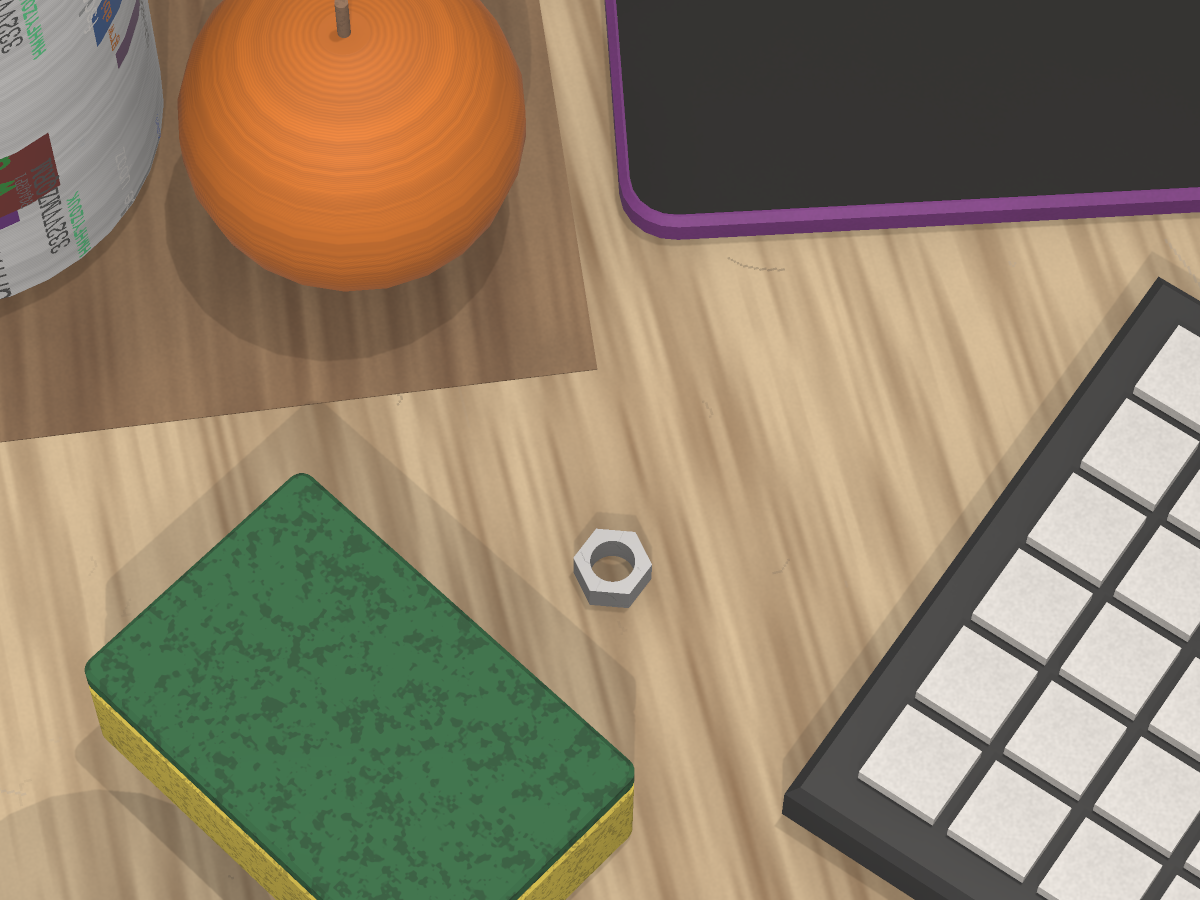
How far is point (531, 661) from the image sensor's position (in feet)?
2.403

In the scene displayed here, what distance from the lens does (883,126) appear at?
0.774 meters

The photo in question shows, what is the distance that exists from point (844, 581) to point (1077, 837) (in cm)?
7.2

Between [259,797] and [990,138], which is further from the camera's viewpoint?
[990,138]

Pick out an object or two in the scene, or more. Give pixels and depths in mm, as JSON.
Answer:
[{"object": "sponge", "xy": [355, 723], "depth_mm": 693}]

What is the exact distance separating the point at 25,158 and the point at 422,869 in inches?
5.98

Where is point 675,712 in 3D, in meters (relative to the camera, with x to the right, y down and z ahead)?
(0.014, 0.049, 0.728)

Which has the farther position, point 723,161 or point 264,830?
point 723,161

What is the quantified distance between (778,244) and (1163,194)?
0.249 feet

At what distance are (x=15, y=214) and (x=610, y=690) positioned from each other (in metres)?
0.143

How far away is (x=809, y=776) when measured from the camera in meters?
0.708

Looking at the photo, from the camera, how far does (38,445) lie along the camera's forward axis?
2.466ft

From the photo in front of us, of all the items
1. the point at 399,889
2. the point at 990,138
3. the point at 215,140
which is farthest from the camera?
the point at 990,138

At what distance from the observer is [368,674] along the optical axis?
0.697m

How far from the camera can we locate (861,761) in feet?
2.326

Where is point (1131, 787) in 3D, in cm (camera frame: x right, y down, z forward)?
(9.5, 6.1, 70.4)

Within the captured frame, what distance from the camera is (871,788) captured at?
70.7cm

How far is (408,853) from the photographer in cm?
68.2
